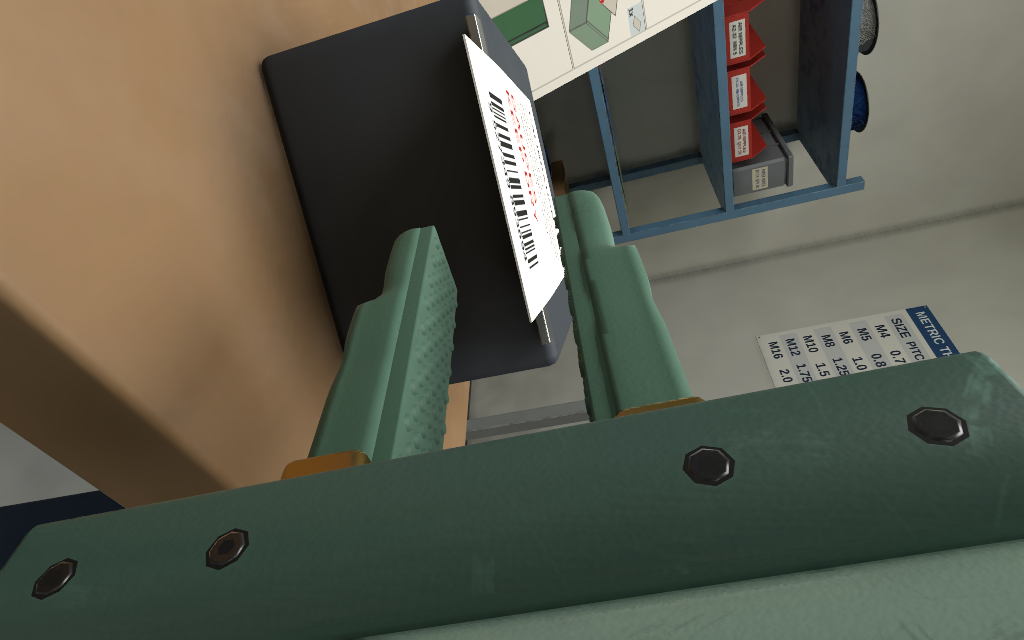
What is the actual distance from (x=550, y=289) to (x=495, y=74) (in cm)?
7.1

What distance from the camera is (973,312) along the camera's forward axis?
90.58 inches

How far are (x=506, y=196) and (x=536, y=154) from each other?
0.089 metres

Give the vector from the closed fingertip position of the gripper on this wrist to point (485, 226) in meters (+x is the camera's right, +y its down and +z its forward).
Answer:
(-0.006, -0.012, 0.045)

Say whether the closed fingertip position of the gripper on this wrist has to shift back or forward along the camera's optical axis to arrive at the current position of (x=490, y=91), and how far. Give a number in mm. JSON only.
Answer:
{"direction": "forward", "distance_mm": 22}

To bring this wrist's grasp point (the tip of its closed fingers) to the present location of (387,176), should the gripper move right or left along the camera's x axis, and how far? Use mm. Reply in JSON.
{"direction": "left", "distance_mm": 38}

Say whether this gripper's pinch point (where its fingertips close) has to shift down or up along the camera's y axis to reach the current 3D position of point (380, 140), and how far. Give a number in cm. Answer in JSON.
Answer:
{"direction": "up", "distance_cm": 3.9}

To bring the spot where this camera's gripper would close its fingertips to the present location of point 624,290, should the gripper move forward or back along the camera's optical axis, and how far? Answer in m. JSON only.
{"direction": "back", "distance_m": 0.045}

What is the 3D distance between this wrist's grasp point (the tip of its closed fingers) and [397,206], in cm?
6.3

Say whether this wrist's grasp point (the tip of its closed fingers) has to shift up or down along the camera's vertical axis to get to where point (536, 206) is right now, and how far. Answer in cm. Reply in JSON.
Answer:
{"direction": "up", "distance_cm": 2.2}

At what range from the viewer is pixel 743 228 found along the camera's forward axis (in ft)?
8.881

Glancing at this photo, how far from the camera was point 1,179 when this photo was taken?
10.9 cm

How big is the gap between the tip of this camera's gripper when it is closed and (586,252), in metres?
0.037

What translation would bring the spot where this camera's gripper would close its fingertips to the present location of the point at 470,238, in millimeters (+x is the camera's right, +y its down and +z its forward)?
(-11, -8, 46)

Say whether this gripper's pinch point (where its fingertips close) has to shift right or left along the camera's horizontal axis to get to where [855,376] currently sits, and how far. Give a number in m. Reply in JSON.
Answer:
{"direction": "right", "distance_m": 0.038}

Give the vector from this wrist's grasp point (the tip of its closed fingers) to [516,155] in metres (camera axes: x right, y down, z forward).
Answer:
(0.004, -0.034, 0.043)

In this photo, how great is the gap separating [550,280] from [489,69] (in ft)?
0.236

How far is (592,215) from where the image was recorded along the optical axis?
131 millimetres

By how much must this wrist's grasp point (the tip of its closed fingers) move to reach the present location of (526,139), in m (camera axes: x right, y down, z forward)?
(0.008, -0.048, 0.076)

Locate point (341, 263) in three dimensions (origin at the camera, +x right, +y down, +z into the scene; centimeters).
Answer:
(-5.8, -1.9, 20.7)
